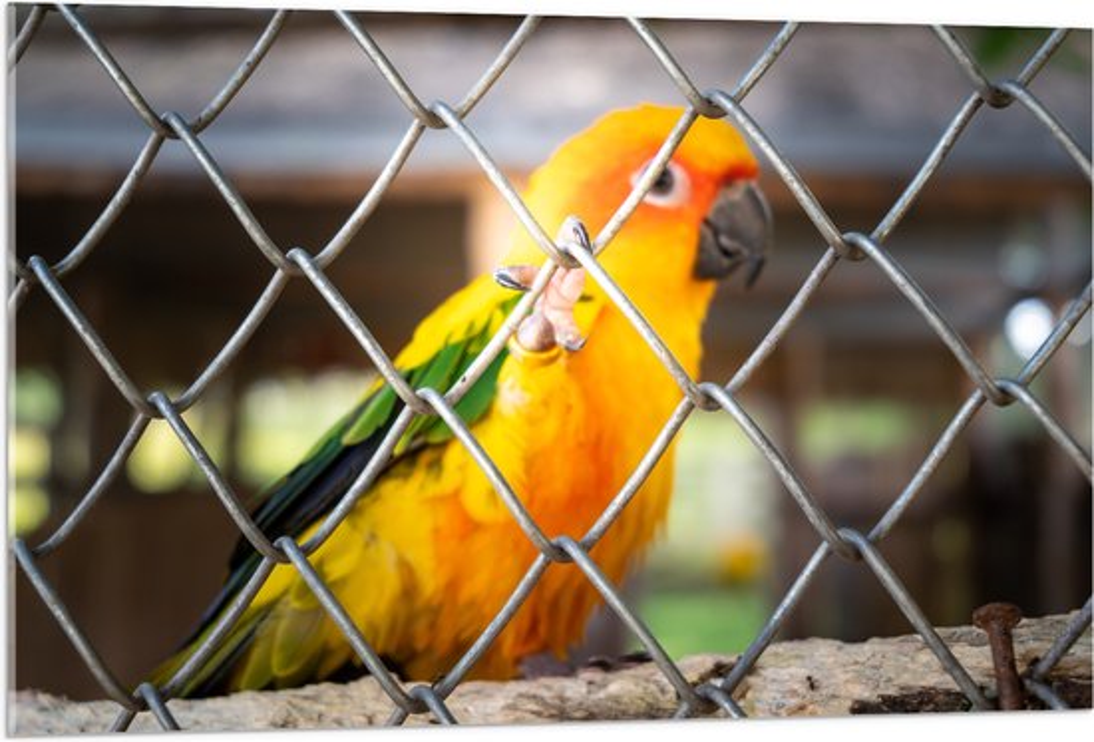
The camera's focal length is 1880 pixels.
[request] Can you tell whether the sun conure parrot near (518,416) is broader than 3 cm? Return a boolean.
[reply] true
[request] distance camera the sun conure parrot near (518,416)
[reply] Its depth is about 460 mm.
